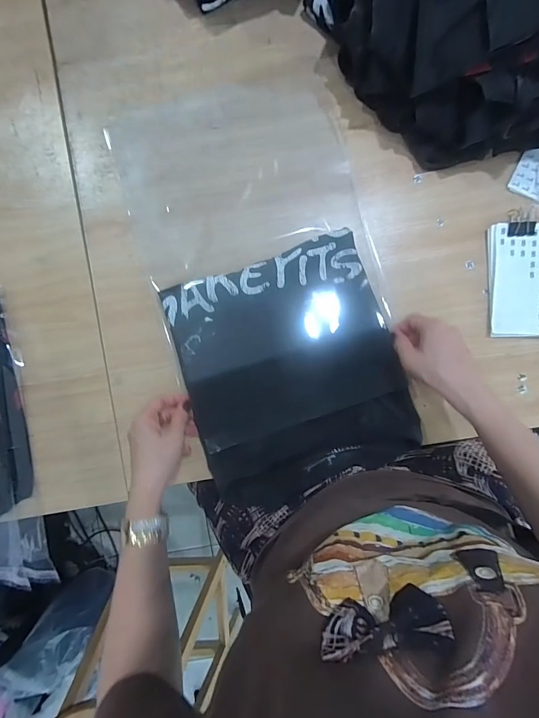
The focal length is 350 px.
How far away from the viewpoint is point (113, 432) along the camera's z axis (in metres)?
0.473

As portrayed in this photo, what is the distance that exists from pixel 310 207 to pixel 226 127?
15.6cm

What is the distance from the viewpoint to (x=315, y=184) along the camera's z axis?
18.43 inches

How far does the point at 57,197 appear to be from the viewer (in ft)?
1.566

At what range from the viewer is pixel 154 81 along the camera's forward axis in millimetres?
470

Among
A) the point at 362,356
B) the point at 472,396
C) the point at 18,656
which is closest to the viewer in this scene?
the point at 472,396

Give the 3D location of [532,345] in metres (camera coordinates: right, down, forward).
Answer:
(0.337, -0.018, 0.450)

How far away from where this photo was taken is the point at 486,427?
0.348 metres

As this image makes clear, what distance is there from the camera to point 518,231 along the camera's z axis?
1.447 ft

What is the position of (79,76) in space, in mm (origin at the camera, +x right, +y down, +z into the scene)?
(-262, -389, 472)

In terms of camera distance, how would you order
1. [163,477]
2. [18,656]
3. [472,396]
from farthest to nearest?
[18,656] → [163,477] → [472,396]

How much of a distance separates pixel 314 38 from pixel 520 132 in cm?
28.9

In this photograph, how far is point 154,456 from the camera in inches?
15.58

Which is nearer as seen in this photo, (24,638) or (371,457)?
(371,457)

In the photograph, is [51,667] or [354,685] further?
[51,667]

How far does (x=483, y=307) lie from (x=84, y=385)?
0.541 meters

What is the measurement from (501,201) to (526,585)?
1.457ft

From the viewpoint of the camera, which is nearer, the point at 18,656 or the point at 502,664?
the point at 502,664

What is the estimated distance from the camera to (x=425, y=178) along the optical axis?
461 mm

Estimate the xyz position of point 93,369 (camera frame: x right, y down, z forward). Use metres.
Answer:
(-0.243, 0.014, 0.474)

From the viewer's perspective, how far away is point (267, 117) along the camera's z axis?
465 mm

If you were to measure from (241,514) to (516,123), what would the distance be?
570mm

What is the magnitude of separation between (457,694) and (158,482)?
12.16 inches
